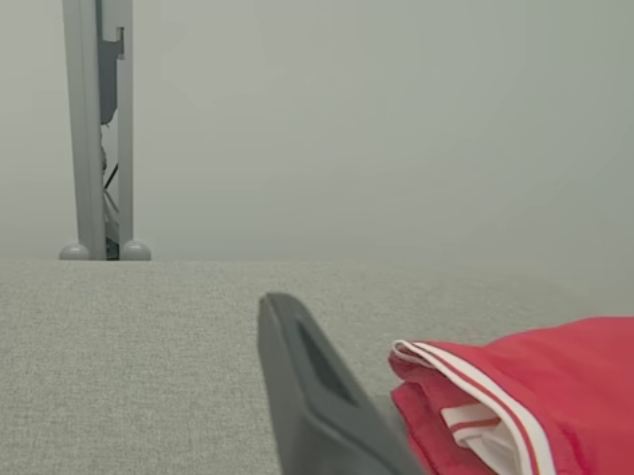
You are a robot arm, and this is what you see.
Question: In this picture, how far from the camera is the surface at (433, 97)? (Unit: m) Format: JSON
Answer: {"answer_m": 0.798}

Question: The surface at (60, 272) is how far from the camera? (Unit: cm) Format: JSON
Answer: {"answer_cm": 48.8}

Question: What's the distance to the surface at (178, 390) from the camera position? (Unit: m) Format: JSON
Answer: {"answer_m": 0.370}

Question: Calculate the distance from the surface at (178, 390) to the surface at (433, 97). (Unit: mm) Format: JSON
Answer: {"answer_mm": 530}

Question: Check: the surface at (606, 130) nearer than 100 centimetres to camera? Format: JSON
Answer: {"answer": true}

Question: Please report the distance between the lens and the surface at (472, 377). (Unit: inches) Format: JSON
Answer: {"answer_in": 12.8}

